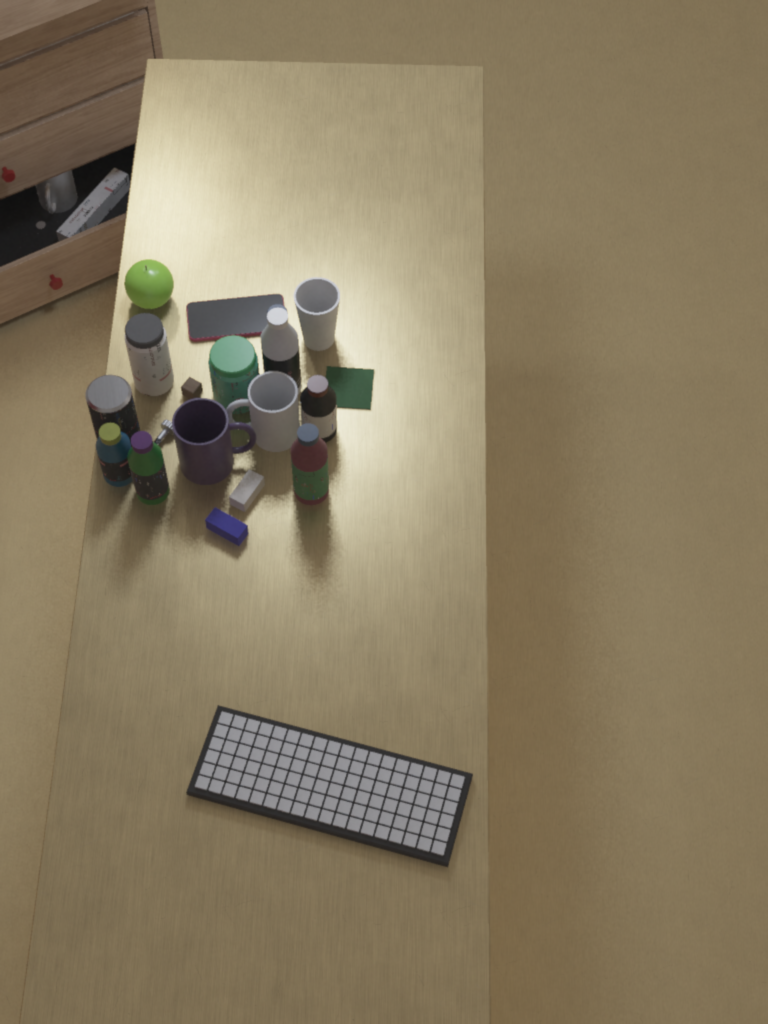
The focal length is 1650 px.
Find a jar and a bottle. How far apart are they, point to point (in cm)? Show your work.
Jar: at (149, 354), depth ≈ 241.2 cm
Bottle: at (114, 455), depth ≈ 236.1 cm
Offset across the image ≈ 15.5 cm
Depth offset = 241.2 − 236.1 = 5.1 cm
Total distance = √(offset across the image² + depth offset²) = √(15.5² + 5.1²) = 16.3 cm
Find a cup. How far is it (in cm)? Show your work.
Pixel: (317, 311)
Opposite edges: (317, 277), (317, 350)
Apparent size = 350 − 277 = 73 px
Actual size ≈ 11.5 cm
Depth = focal length × actual size / apparent size = 1650 × 11.5 / 73 = 259.9 cm
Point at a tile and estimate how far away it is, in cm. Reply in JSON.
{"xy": [351, 386], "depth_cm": 251.9}
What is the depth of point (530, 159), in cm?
359.6
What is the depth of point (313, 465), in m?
2.324
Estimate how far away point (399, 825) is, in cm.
215.6
